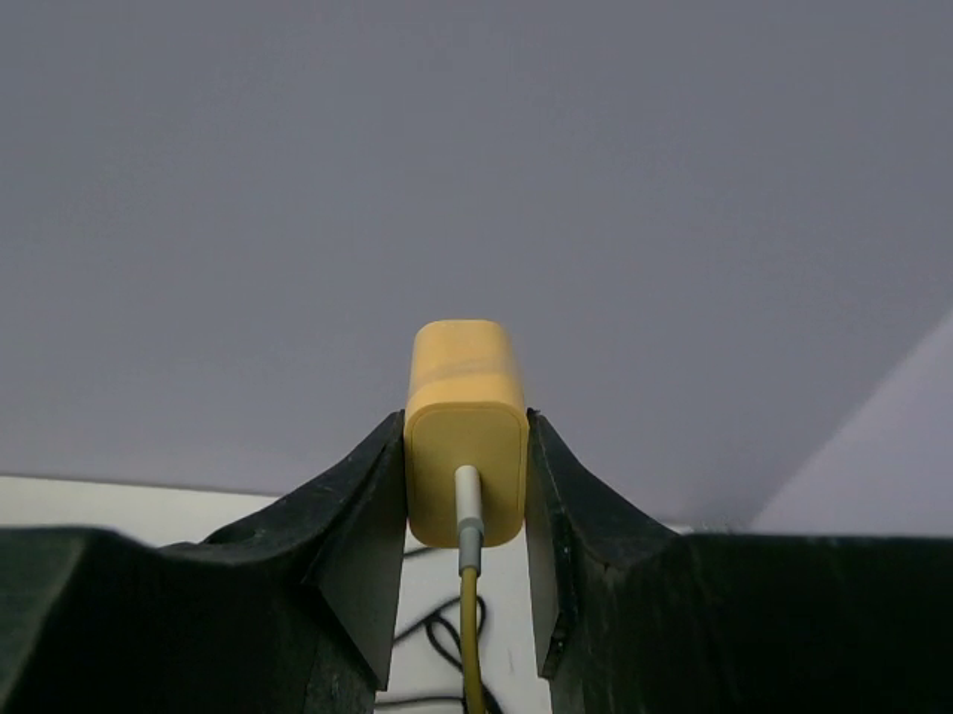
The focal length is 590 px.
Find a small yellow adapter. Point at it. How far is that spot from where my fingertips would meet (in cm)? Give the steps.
Where the fingertips would meet: at (467, 426), depth ≈ 14.9 cm
Small yellow adapter: at (465, 420), depth ≈ 12.4 cm
Ahead = object depth − fingertip depth = 12.4 − 14.9 = -2.5 cm
Right of the fingertips ≈ 0.0 cm
Down from the fingertips ≈ -0.4 cm
Total distance = √(ahead² + right² + down²) = √((-2.5)² + 0.0² + (-0.4)²) = 2.5 cm
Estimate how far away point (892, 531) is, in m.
0.537
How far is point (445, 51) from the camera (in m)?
0.337
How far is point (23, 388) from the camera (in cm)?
54.4
